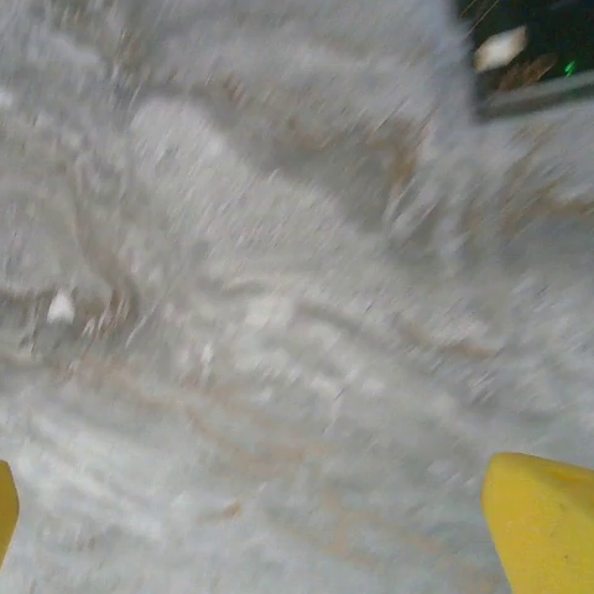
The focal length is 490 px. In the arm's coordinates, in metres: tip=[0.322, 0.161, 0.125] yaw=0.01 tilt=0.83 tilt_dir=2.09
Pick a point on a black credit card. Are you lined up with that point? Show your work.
Black credit card: at (543, 55)
Spot straight below the gripper: (381, 451)
Gap right in the image ≈ 0.072 m
Gap up in the image ≈ 0.131 m
Image right, in the arm's axes = (cos(yaw), sin(yaw)) = (cos(0.01), sin(0.01)) = (1.000, 0.010)
Image up, in the arm's axes = (-sin(yaw), cos(yaw)) = (-0.010, 1.000)
Move = gap right * image right + gap up * image up = 0.072 * (1.000, 0.010) + 0.131 * (-0.010, 1.000) = (0.071, 0.132) m
New position = tip + move = (0.322, 0.161) + (0.071, 0.132) = (0.393, 0.293) m
Distance to move = sqrt(0.071^2 + 0.132^2) = 0.150 m
Lined up (within 0.02 m)? 0.150 >= 0.02, so no
